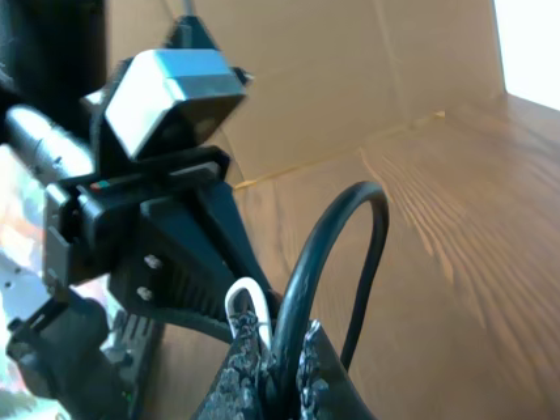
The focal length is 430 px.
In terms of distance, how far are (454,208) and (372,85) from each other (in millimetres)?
391

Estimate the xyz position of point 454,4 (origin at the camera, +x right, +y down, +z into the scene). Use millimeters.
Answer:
(347, -408, 839)

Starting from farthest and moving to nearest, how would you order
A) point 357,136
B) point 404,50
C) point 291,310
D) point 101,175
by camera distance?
point 357,136, point 404,50, point 101,175, point 291,310

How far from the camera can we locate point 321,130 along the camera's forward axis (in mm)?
934

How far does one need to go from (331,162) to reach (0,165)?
736 millimetres

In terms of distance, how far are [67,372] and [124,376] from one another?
114 millimetres

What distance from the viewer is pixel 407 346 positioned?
438 mm

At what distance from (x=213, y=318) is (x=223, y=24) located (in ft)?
2.513

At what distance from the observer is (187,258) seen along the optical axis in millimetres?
180

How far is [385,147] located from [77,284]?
2.570ft

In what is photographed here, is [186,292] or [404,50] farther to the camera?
[404,50]

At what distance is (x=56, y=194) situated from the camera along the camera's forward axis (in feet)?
0.563

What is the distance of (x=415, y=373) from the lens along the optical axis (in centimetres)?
40.6

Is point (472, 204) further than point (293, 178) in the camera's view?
No

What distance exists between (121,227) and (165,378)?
404mm

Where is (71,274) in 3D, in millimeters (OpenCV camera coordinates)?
(-92, 28, 186)

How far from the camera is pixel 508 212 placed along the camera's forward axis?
22.24 inches

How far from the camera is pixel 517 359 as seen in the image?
0.381 metres

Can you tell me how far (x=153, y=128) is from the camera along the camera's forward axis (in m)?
0.153

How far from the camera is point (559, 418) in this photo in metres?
0.329

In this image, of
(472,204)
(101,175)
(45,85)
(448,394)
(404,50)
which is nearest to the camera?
(101,175)

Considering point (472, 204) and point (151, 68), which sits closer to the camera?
point (151, 68)

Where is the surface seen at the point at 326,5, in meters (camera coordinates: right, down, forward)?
(0.091, -0.401, 0.827)
